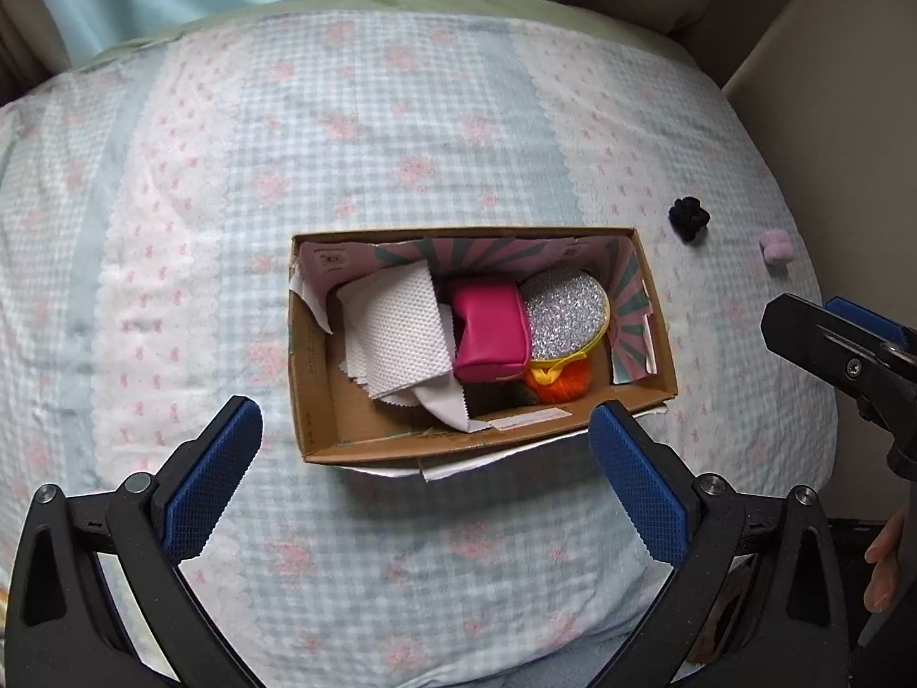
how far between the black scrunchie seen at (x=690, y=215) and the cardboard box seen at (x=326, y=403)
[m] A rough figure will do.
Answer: 0.50
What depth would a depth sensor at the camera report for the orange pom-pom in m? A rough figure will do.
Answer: 0.33
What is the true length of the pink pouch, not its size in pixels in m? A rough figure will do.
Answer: 0.10
